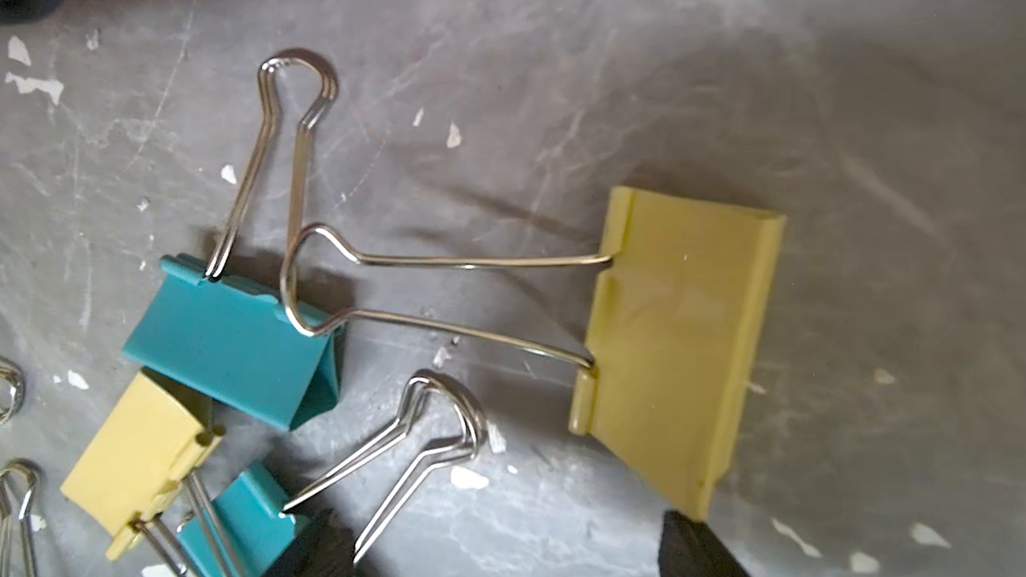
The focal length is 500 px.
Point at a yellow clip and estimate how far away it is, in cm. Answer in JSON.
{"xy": [157, 438], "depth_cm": 13.1}
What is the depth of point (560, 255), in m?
0.112
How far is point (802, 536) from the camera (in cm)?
10.6
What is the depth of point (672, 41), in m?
0.100
